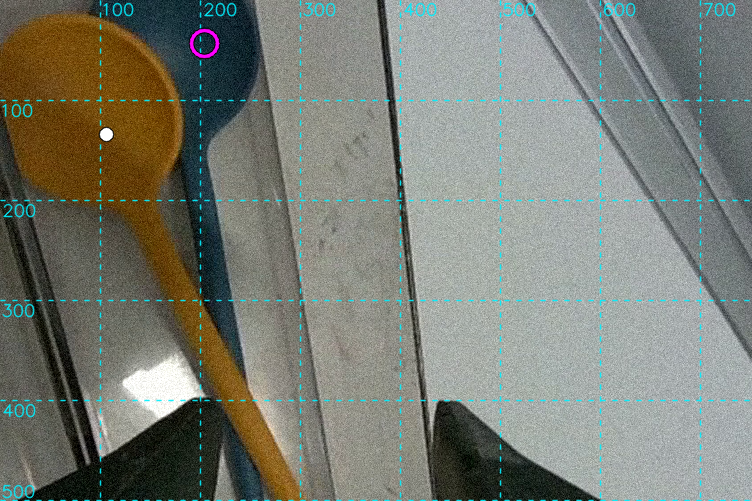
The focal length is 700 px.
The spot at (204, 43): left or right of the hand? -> left
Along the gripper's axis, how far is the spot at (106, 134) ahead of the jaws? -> roughly 6.0 cm
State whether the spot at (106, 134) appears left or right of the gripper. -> left
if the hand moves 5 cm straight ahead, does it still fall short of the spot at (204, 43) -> yes
